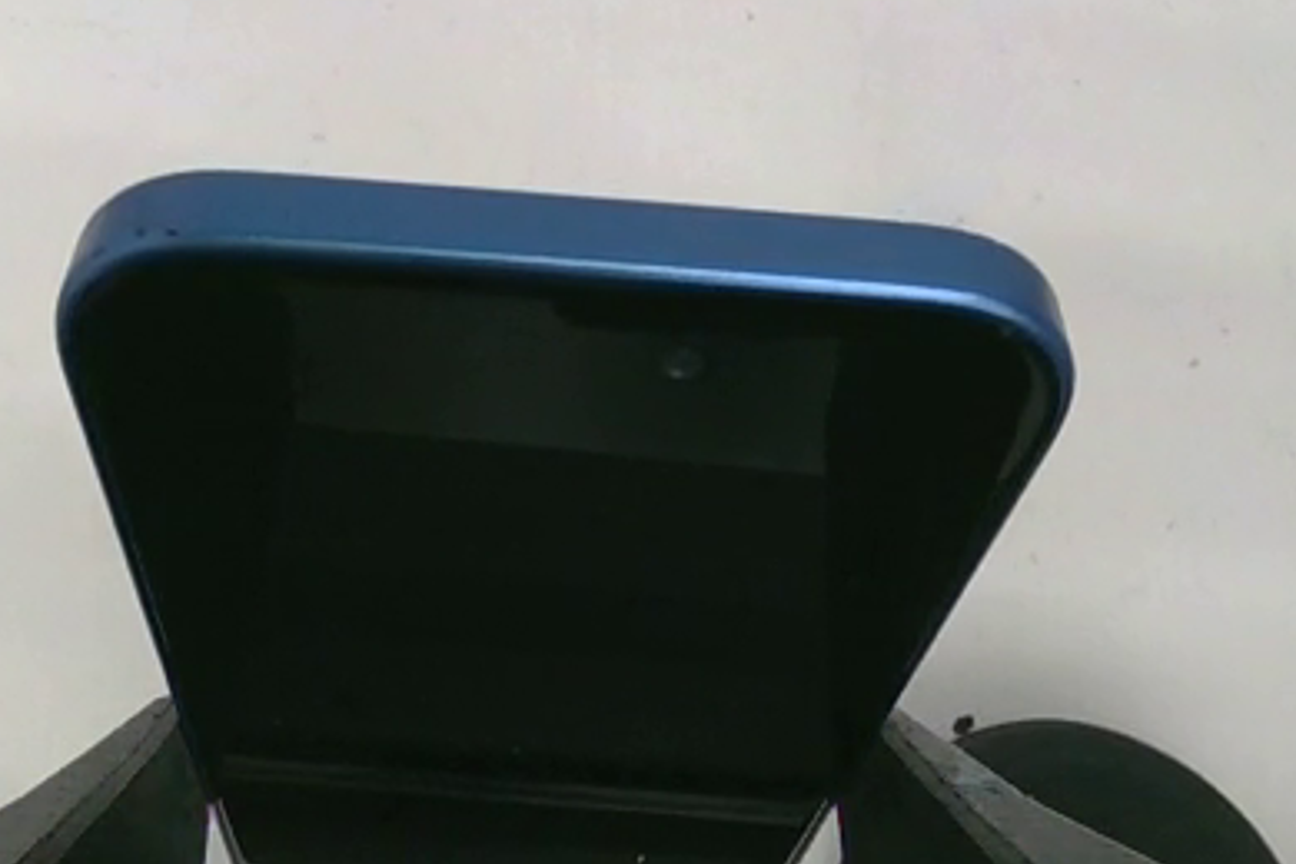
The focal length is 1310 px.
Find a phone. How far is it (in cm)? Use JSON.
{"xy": [556, 526], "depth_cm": 10.6}
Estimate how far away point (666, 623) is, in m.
0.117
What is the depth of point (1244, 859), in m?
0.298
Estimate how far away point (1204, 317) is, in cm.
37.3
